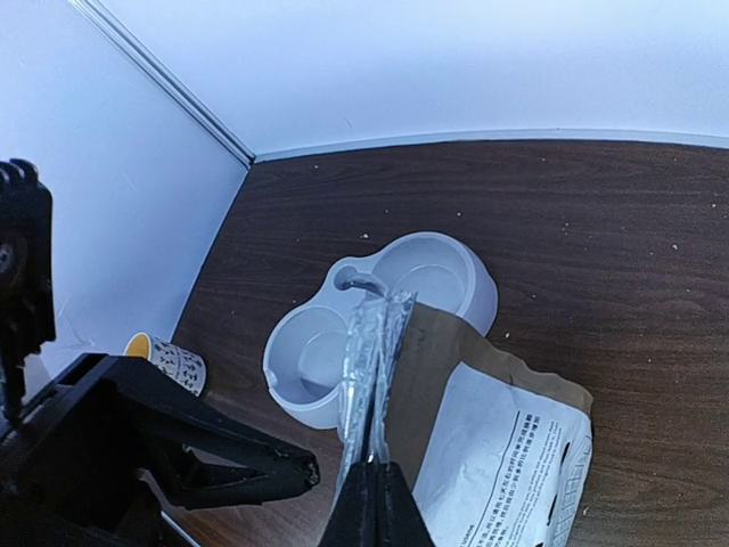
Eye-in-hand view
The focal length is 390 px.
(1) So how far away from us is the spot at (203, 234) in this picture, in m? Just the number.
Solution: 0.744
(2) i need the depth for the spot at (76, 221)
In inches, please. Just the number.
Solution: 21.5
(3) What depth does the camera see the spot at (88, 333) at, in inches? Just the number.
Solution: 22.6
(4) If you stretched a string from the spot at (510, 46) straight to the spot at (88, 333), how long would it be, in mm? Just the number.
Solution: 820
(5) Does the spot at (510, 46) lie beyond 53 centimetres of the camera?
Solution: no
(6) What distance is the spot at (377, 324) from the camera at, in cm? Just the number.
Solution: 10.8
